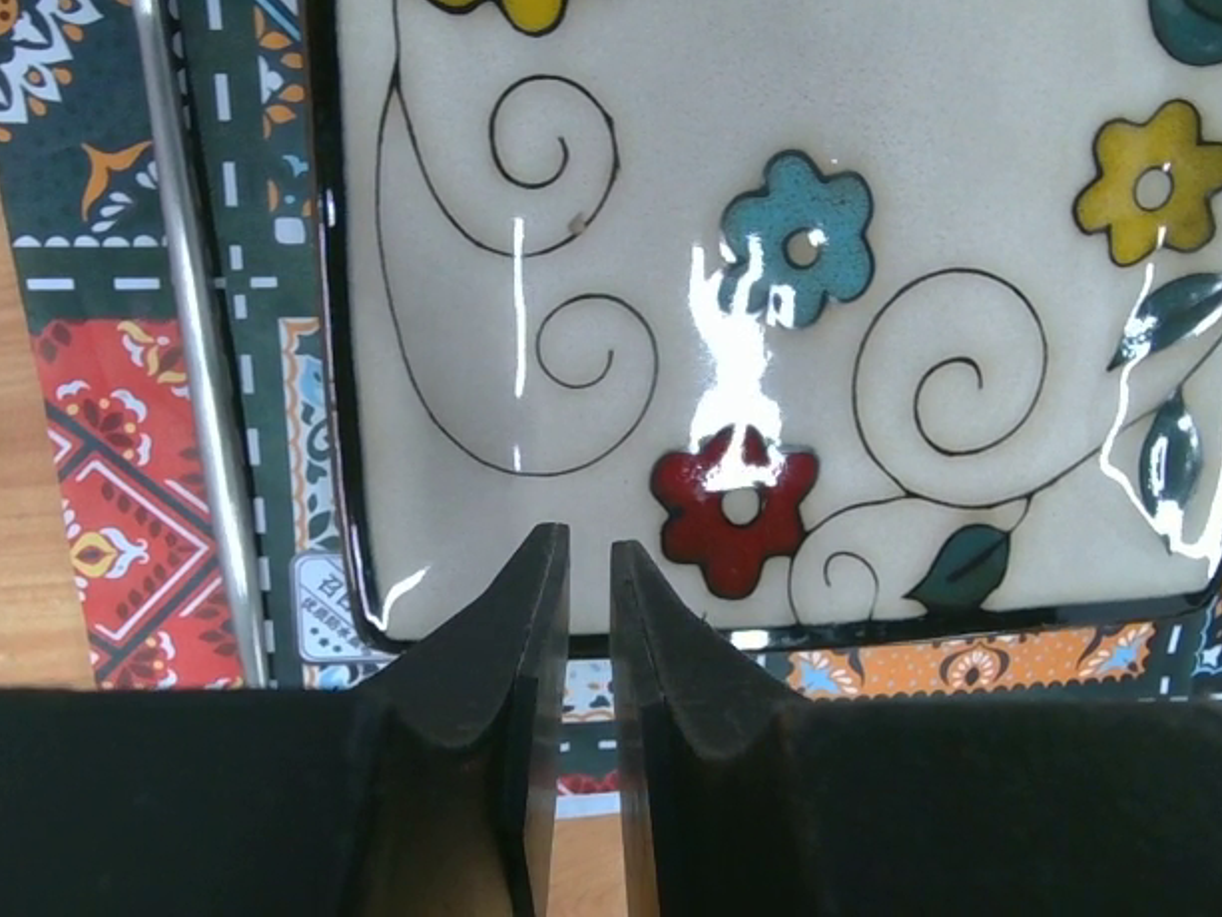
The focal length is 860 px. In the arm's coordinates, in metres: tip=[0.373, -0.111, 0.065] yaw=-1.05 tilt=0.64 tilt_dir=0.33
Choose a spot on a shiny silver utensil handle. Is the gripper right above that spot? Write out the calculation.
Shiny silver utensil handle: pixel (190, 264)
Going straight down, the gripper lands at: (562, 487)
Error right in the picture ≈ -0.073 m
Error up in the picture ≈ 0.047 m
Picture right, in the arm's axes = (cos(yaw), sin(yaw)) = (cos(-1.05), sin(-1.05)) = (0.498, -0.867)
Picture up, in the arm's axes = (-sin(yaw), cos(yaw)) = (0.867, 0.498)
Move = error right × picture right + error up × picture up = -0.073 × (0.498, -0.867) + 0.047 × (0.867, 0.498) = (0.004, 0.087) m
Target = tip + move = (0.373, -0.111) + (0.004, 0.087) = (0.377, -0.024) m
Distance to move = √(0.004² + 0.087²) = 0.087 m
Lined up (within 0.02 m)? 0.087 ≥ 0.02, so no
